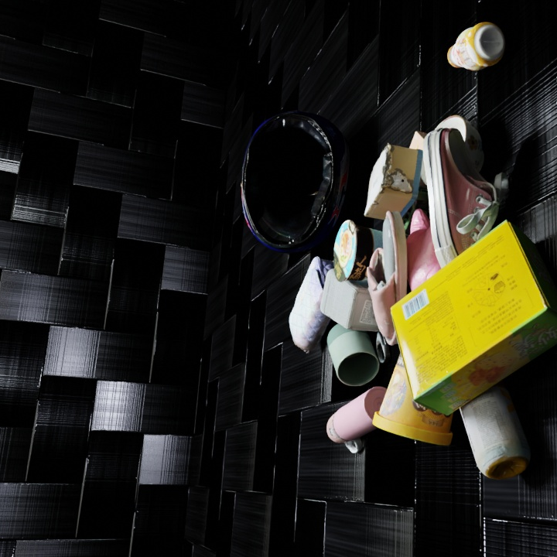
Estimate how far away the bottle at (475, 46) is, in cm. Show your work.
Opposite edges: (447, 52), (504, 52)
Real span across the line of sight: about 8.7 cm
Apparent span = 504 - 447 = 57 px
Focal length: about 710 px
Distance from the camera = focal length * real span / apparent span = 710 * 8.7 / 57 = 108.4 cm
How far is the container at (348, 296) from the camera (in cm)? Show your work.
Opposite edges: (329, 270), (377, 331)
Real span across the line of sight: about 14.2 cm
Apparent span = sqrt((377 - 329)^2 + (331 - 270)^2) = 78 px
Distance from the camera = focal length * real span / apparent span = 710 * 14.2 / 78 = 129.3 cm
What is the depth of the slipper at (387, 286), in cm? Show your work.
Opposite edges: (387, 211), (387, 344)
Real span across the line of sight: about 21.5 cm
Apparent span = 344 - 211 = 133 px
Distance from the camera = focal length * real span / apparent span = 710 * 21.5 / 133 = 114.8 cm
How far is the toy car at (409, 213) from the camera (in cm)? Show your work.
Opposite edges: (422, 184), (406, 236)
Real span across the line of sight: about 9.4 cm
Apparent span = sqrt((422 - 406)^2 + (236 - 184)^2) = 54 px
Distance from the camera = focal length * real span / apparent span = 710 * 9.4 / 54 = 123.6 cm
